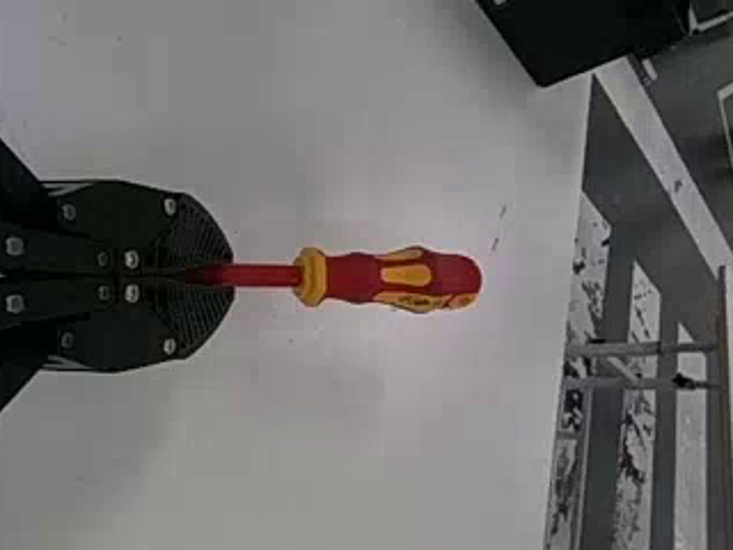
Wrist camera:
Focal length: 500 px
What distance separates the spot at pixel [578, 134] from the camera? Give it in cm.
60.2 centimeters.
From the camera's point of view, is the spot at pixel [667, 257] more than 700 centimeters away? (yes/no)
No.
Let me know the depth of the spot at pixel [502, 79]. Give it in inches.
19.7 inches.
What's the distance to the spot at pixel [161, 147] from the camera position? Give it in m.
0.256 meters.
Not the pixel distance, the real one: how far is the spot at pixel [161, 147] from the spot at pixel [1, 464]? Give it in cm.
15.5 centimeters.
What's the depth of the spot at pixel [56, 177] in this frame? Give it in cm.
22.3 centimeters.
